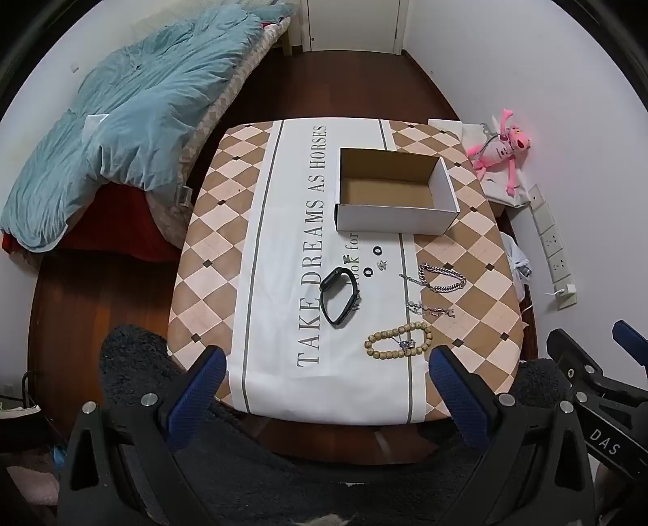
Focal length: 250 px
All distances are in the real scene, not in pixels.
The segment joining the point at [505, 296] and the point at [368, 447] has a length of 23.9 in.
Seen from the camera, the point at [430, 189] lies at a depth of 16.1 in.
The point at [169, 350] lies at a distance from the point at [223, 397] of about 4.5 in.
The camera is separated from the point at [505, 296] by 13.0 in.
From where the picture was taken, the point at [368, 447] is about 24.8 in away.
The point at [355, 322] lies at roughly 13.2 in from the camera.
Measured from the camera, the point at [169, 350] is 12.7 in away.
